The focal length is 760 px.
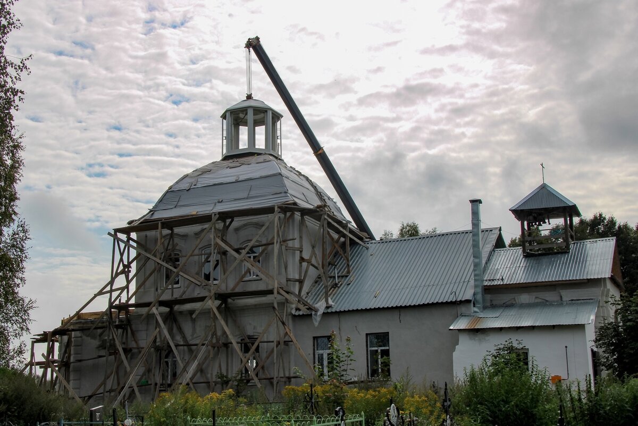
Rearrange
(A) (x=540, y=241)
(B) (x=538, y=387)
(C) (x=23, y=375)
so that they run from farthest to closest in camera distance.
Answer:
(A) (x=540, y=241) → (C) (x=23, y=375) → (B) (x=538, y=387)

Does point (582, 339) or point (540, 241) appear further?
point (540, 241)

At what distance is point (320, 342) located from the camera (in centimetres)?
2555

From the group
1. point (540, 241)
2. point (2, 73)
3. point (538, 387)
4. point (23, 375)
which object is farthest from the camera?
point (540, 241)

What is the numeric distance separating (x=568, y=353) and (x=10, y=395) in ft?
46.9

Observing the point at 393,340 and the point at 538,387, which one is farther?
the point at 393,340

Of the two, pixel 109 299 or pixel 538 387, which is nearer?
pixel 538 387

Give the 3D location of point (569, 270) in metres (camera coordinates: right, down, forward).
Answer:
(8.02, 1.84, 24.28)

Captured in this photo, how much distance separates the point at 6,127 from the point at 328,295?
1143 cm

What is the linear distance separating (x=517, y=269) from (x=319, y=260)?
23.1 ft

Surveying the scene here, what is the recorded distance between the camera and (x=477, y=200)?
1024 inches

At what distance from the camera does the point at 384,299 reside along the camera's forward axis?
2512 centimetres

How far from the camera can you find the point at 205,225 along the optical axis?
28000 mm

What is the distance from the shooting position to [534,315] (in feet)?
72.9

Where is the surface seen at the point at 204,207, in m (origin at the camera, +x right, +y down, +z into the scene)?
(-4.23, -0.20, 28.17)

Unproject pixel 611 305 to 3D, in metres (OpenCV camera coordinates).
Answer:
(9.10, 2.87, 23.66)

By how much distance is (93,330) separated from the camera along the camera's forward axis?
1101 inches

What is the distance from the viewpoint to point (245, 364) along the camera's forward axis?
2381 cm

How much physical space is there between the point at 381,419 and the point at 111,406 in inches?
462

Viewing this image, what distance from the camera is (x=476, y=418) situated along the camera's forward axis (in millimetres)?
14719

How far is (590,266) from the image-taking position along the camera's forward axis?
24.2 m

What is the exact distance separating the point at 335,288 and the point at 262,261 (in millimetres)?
2770

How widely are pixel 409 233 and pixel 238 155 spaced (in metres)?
19.5
